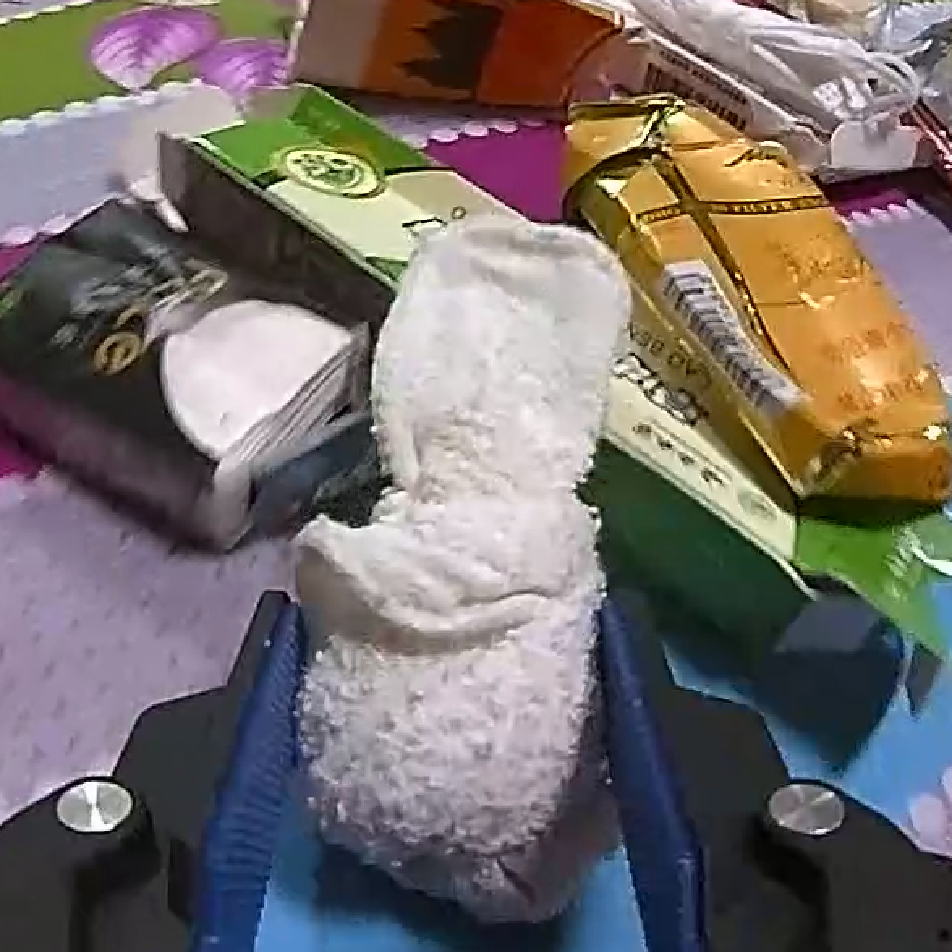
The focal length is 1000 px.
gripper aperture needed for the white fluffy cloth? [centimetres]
Probably around 3.7 cm.
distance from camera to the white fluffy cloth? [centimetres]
It's about 11.0 cm away.
